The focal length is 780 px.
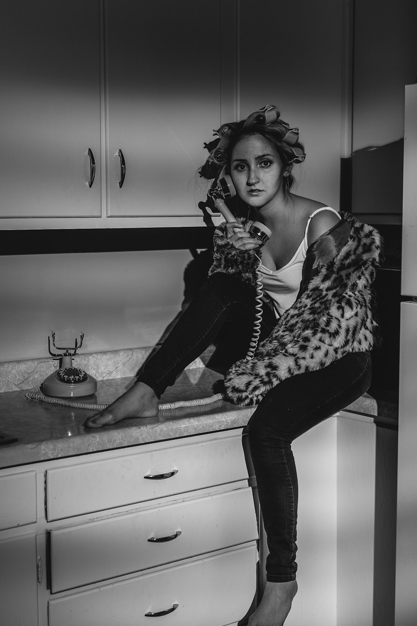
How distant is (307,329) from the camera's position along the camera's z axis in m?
2.13

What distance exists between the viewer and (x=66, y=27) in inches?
79.4

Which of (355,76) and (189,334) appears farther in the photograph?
(355,76)

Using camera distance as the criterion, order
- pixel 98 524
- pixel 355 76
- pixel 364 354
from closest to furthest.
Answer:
pixel 98 524
pixel 364 354
pixel 355 76

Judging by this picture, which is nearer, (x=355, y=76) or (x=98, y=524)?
(x=98, y=524)

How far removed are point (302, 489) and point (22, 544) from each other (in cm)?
81

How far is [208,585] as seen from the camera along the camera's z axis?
202 cm

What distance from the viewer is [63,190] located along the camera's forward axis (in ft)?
6.79

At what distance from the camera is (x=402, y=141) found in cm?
252

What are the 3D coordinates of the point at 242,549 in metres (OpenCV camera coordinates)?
(0.09, 0.63, 2.08)

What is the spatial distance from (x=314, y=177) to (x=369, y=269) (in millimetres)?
564

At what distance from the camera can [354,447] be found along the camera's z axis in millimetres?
2201

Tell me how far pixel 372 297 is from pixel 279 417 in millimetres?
448

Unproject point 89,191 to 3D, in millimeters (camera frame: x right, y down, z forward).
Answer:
(-319, -326, 2109)

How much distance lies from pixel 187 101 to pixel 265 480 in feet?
3.54

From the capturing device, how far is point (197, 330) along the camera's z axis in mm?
2192

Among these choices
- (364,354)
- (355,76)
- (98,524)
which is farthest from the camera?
(355,76)

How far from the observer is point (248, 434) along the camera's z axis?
6.67ft

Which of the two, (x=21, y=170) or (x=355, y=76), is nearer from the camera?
(x=21, y=170)

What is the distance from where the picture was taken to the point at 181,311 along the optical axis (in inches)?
107

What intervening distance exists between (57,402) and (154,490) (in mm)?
417

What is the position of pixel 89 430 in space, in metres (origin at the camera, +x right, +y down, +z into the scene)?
(-0.28, 0.28, 1.87)

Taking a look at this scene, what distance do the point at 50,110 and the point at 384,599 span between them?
1.58 meters
